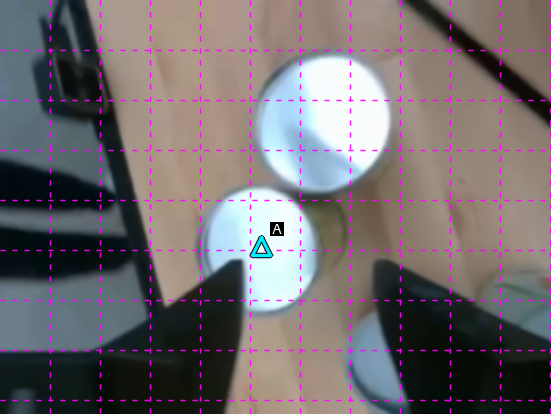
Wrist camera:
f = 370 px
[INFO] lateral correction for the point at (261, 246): Left
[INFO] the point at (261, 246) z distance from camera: 186 millimetres
